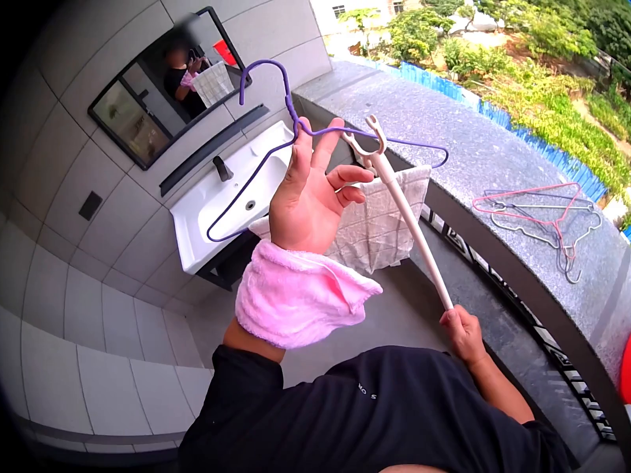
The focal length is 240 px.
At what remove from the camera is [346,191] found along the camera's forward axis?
0.932ft

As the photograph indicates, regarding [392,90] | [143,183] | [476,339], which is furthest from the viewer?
[143,183]

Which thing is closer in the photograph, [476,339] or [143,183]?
[476,339]

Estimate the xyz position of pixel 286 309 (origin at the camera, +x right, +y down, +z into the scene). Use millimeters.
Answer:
(-38, 93, 301)

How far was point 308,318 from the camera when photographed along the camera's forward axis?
13.13 inches

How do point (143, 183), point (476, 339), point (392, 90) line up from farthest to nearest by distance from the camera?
point (143, 183), point (392, 90), point (476, 339)

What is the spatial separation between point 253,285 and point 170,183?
1.10 meters

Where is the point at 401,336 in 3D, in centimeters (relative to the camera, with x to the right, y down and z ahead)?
(55.1, 65.5, 141.5)

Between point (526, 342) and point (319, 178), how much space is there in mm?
1303

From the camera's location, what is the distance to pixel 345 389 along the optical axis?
242 millimetres

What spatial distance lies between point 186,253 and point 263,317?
0.94 metres

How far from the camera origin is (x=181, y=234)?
3.691ft

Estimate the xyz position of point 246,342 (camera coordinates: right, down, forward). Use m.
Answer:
(-0.108, 0.157, 0.329)

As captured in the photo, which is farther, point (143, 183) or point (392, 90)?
point (143, 183)

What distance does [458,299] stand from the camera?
104.9cm

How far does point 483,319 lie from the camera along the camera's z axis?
943mm

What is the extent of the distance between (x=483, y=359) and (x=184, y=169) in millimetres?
1363

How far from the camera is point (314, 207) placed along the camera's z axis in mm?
288

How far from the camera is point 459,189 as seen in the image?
562mm

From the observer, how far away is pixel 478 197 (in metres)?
0.53

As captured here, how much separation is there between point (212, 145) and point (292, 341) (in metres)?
1.10

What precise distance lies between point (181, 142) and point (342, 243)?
995mm
